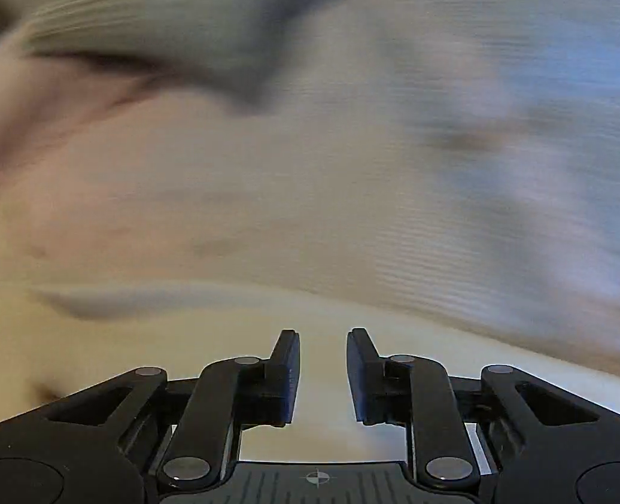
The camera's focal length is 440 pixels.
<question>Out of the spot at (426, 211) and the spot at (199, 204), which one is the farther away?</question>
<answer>The spot at (199, 204)</answer>
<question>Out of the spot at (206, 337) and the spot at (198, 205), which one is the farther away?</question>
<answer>The spot at (198, 205)</answer>
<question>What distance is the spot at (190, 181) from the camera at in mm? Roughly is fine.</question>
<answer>335 millimeters</answer>
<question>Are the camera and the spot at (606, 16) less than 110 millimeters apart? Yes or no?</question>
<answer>No</answer>
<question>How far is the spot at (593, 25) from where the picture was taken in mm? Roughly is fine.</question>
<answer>260 millimeters</answer>
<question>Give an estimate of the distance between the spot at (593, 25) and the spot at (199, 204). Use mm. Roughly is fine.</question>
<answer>333 millimeters</answer>
